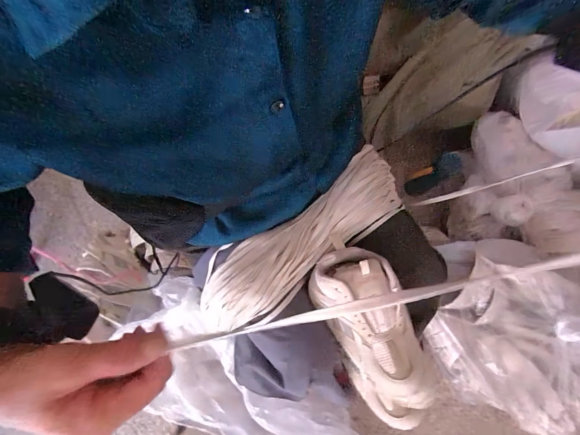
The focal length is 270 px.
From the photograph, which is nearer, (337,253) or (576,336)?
(337,253)

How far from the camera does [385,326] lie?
0.394 metres

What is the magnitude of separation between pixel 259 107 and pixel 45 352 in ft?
1.119

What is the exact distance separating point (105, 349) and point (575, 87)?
107.1cm

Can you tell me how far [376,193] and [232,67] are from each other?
28.7 centimetres

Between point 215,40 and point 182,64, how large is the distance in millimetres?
52

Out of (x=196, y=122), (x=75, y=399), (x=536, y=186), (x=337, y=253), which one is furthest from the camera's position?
(x=536, y=186)

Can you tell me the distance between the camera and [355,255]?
0.433 meters

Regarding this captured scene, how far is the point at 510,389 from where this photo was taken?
59.8 centimetres

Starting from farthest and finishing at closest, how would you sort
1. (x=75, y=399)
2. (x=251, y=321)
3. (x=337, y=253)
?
(x=337, y=253)
(x=251, y=321)
(x=75, y=399)

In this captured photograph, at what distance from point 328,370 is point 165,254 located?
1.767 ft

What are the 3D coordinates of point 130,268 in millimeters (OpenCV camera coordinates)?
(-447, 143, 763)

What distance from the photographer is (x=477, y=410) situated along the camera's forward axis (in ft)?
2.624

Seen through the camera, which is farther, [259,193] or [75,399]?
[259,193]

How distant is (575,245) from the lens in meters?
0.666

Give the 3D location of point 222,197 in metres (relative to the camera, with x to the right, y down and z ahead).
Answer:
(-0.095, -0.028, 0.381)

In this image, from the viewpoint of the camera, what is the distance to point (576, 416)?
1.772ft

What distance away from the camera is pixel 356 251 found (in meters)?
0.434

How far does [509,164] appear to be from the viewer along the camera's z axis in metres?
0.696

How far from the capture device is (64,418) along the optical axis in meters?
0.172

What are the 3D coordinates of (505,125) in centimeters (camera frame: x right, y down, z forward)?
(58.7, -24.9, 74.0)

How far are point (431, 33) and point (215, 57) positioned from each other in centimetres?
61.2

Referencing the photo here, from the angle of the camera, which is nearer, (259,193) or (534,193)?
(259,193)
